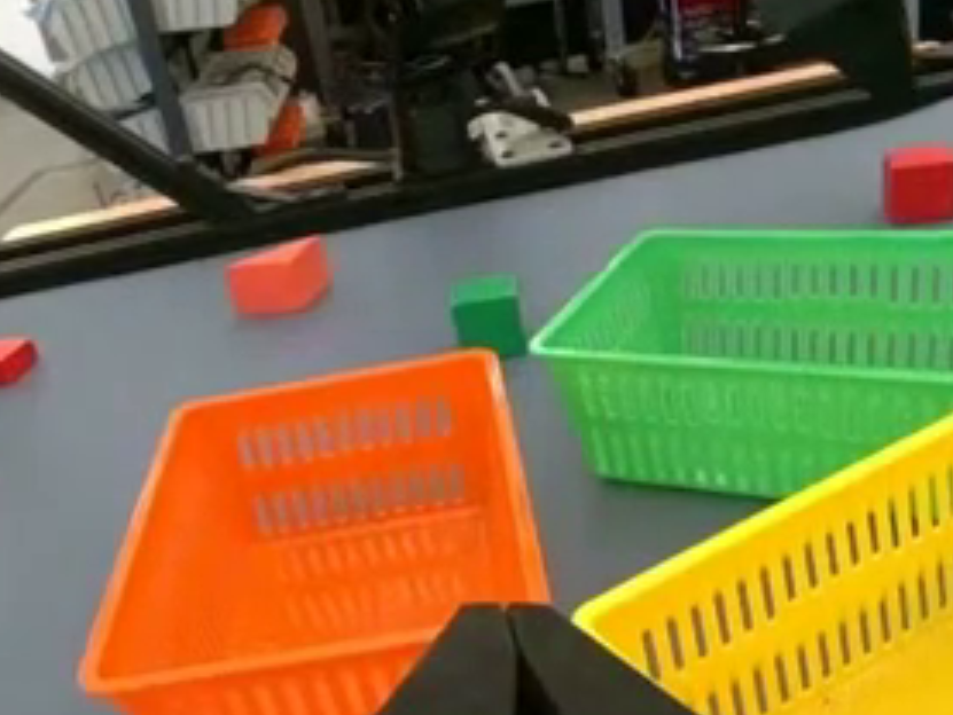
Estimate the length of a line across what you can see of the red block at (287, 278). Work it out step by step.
True size ≈ 5.7 cm
Endpoints: (231, 297), (329, 265)
Size in the image = √((329 − 231)² + (297 − 265)²) = 103 px
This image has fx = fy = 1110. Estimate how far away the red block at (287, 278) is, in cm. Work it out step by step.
Distance from the camera = focal length × true size ÷ size in the image = 1110 × 5.7 ÷ 103 = 61.4 cm
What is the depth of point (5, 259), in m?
0.770
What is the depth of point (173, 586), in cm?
31.7
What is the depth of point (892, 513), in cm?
27.5
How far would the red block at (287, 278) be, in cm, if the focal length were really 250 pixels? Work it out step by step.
Distance from the camera = focal length × true size ÷ size in the image = 250 × 5.7 ÷ 103 = 13.8 cm
